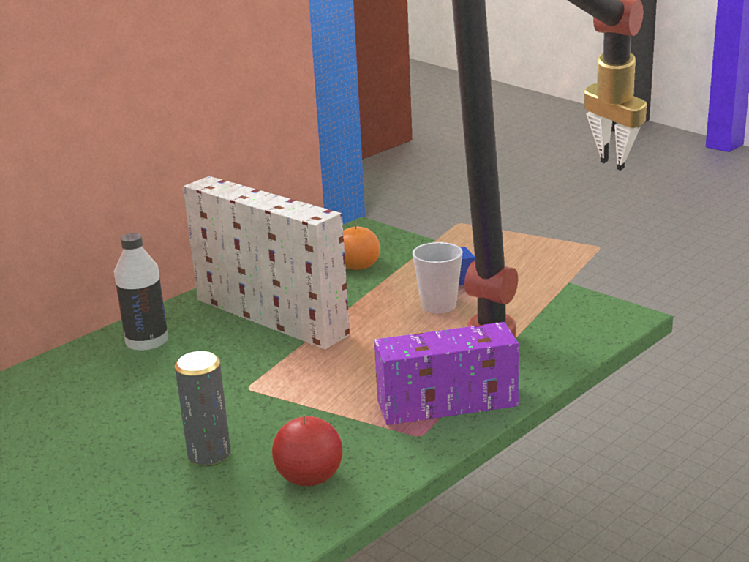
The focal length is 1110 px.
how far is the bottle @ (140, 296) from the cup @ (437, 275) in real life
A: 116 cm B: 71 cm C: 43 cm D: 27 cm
C
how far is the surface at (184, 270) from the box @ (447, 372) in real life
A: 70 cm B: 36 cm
A
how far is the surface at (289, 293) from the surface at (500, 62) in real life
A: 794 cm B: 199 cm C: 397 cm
C
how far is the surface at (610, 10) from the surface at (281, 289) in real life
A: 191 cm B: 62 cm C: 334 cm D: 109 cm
B
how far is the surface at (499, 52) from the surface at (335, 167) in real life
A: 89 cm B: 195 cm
B
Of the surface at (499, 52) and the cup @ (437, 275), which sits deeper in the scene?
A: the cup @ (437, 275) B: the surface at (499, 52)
B
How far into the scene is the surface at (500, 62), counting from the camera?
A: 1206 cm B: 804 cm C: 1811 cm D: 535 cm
D
